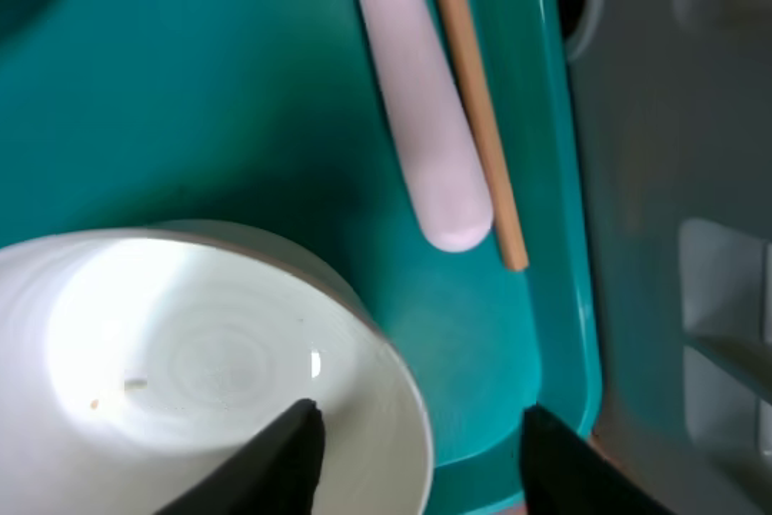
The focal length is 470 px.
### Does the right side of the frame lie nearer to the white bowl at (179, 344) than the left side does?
no

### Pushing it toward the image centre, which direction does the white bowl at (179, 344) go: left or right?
right

